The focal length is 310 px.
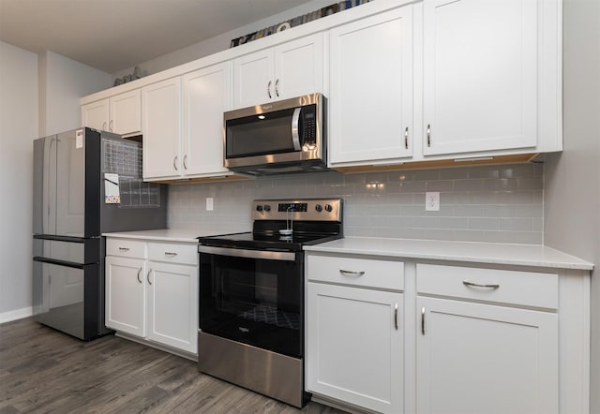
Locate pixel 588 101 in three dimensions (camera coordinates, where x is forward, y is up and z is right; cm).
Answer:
(113, 38, 105)

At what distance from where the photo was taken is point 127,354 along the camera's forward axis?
7.50ft

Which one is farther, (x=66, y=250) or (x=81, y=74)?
(x=81, y=74)

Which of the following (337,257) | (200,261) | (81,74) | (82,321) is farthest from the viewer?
(81,74)

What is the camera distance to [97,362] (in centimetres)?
217

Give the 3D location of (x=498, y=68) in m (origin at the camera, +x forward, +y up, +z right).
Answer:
(1.47, 0.65, 0.94)

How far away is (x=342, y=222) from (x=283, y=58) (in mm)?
1154

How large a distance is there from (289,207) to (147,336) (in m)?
1.44

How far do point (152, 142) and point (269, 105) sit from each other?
50.5 inches

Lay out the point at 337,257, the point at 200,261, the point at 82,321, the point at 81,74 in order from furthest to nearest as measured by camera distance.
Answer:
the point at 81,74 > the point at 82,321 > the point at 200,261 > the point at 337,257

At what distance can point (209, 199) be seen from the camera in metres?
2.84

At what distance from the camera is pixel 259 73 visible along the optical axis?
2131mm

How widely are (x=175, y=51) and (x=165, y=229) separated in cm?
178

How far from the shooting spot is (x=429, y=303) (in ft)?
4.57

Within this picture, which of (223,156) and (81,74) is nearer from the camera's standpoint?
(223,156)

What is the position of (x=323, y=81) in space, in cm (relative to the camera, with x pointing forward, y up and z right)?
(190, 77, 15)

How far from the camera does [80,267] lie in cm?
249

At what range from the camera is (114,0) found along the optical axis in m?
2.31

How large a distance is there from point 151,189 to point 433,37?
8.48ft

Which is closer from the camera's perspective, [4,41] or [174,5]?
[174,5]

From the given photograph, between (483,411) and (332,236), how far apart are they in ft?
3.62

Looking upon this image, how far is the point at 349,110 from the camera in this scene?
1828 millimetres

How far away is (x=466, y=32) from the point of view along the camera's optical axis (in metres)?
1.53
